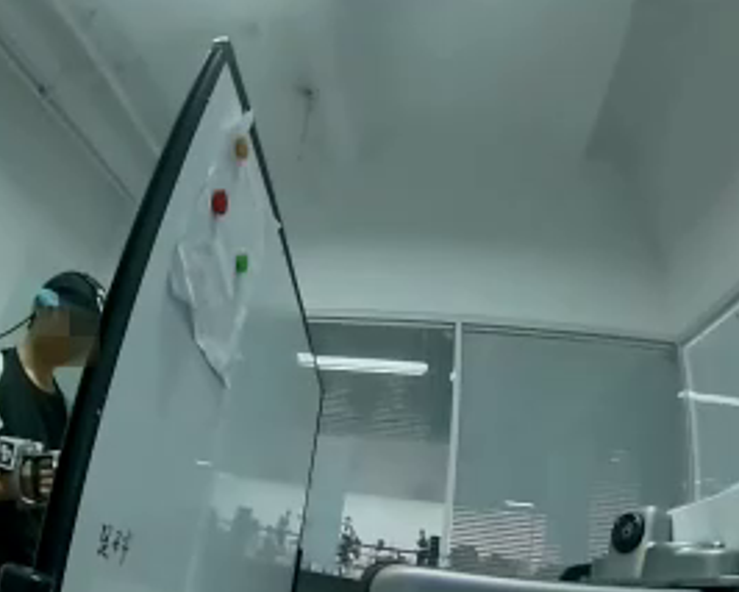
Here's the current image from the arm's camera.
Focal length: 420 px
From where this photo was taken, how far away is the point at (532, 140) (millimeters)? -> 2836
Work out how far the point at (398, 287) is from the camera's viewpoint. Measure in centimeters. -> 247.0
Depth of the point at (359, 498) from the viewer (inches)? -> 74.4
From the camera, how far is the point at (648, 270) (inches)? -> 97.1
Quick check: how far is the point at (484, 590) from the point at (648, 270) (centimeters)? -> 289.0
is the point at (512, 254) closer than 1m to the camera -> No
